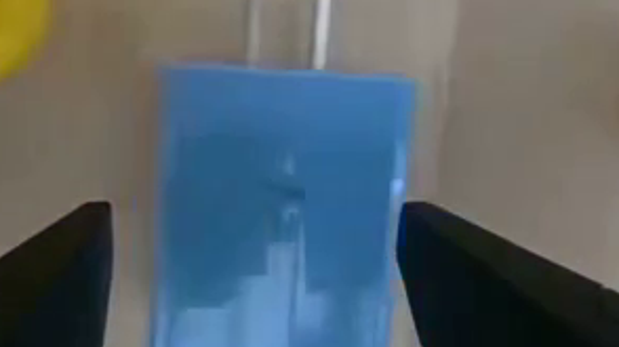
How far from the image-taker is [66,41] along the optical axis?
0.133 meters

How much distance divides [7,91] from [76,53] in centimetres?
1.6

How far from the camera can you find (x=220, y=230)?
117 mm

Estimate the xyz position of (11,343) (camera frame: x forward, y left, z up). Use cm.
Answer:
(6.3, 2.8, -1.6)

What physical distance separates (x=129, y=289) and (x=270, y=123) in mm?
56

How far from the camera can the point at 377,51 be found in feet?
0.484

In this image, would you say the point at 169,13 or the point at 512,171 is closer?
the point at 169,13

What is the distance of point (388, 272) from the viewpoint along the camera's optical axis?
0.408 ft

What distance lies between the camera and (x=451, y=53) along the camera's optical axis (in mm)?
151

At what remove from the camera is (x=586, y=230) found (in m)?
0.166

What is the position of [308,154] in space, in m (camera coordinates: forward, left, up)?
(0.116, 0.001, 0.003)

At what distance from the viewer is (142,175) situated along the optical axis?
142 mm

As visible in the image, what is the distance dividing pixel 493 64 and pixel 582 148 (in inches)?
1.11

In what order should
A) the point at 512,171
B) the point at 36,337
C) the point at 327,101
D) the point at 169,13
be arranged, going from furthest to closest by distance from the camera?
1. the point at 512,171
2. the point at 169,13
3. the point at 327,101
4. the point at 36,337

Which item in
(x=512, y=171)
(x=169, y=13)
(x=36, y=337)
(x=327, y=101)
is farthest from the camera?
(x=512, y=171)

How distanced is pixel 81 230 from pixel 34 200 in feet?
0.180

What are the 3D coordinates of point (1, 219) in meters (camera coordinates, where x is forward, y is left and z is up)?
(0.137, 0.065, -0.010)

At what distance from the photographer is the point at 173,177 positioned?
11.4 cm

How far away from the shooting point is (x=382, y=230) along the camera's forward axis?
122 millimetres

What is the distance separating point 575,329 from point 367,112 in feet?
0.179

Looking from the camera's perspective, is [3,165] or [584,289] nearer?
[584,289]

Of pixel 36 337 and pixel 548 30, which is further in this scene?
pixel 548 30
